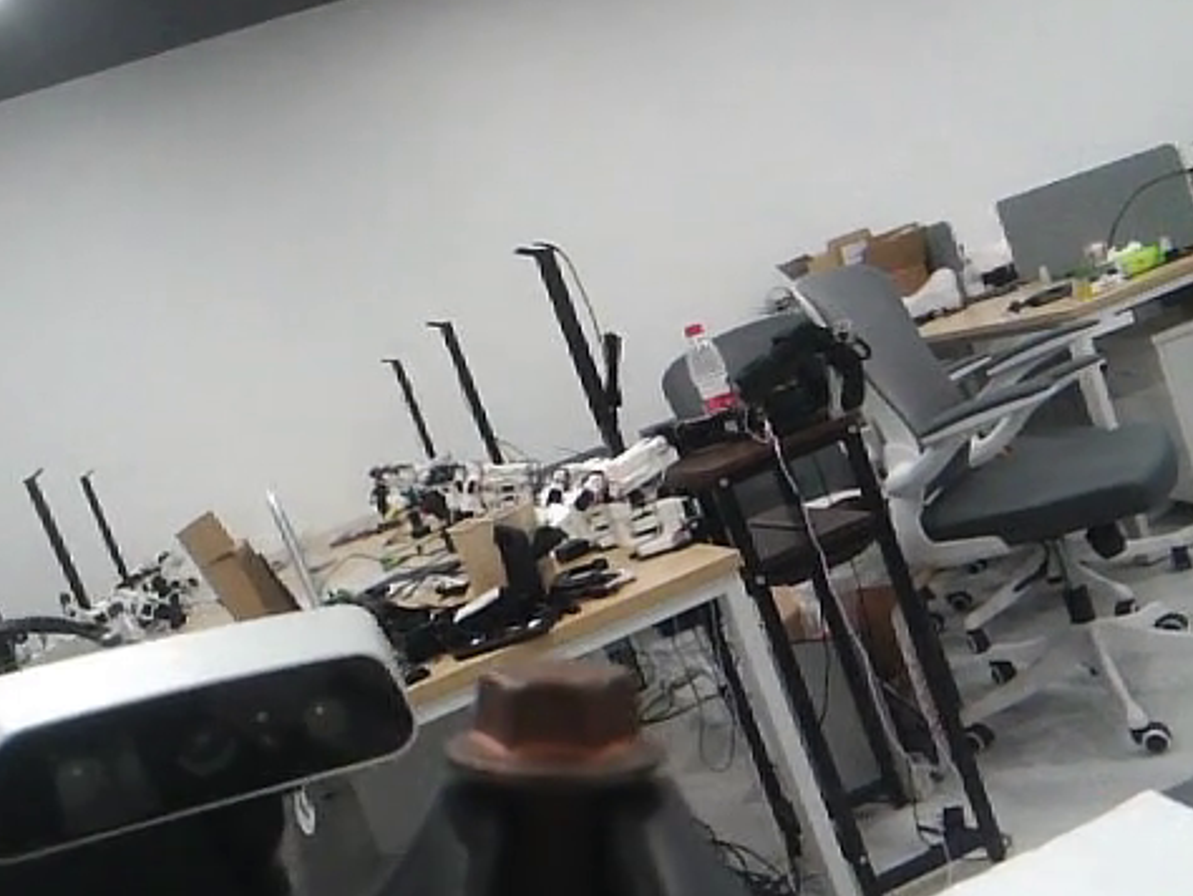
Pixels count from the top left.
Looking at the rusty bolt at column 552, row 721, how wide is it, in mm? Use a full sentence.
The rusty bolt at column 552, row 721 has a width of 11 mm.
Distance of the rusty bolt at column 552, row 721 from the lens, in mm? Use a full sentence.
From the viewpoint of this photo, the rusty bolt at column 552, row 721 is 110 mm away.
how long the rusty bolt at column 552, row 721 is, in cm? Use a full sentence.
The longest side of the rusty bolt at column 552, row 721 is approximately 1.5 cm.
